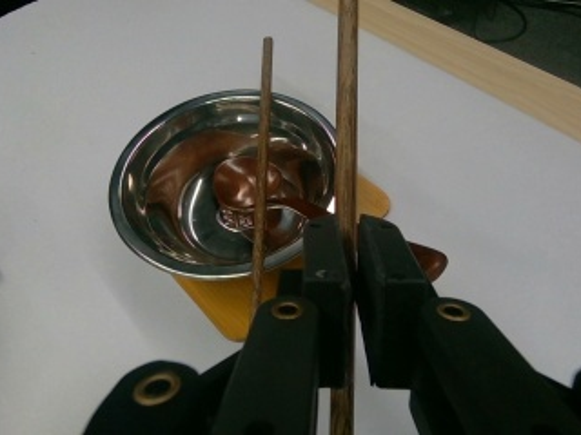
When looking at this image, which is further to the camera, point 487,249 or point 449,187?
point 449,187

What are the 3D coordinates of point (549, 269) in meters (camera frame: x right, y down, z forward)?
(0.162, 0.032, 0.238)

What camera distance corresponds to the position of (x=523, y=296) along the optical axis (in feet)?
0.754

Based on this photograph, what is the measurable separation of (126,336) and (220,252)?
72 millimetres

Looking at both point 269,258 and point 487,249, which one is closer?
point 269,258

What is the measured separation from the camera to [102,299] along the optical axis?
246 mm

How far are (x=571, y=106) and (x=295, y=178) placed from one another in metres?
0.276

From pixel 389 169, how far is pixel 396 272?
8.78 inches

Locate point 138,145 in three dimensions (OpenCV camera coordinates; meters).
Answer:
(-0.092, -0.044, 0.245)

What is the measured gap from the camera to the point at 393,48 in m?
0.364

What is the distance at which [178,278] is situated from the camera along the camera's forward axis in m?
0.246

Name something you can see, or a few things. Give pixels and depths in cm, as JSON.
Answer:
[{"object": "brown spoon", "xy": [242, 187], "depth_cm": 26.1}, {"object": "round steel bowl", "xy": [149, 193], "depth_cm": 24.8}]

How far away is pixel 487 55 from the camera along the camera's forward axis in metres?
0.389

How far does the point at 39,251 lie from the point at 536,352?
1.026 feet

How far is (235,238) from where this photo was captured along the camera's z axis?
259 mm

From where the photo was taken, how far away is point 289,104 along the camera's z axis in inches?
10.13

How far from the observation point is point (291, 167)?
265 mm

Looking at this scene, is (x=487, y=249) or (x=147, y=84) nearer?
(x=487, y=249)
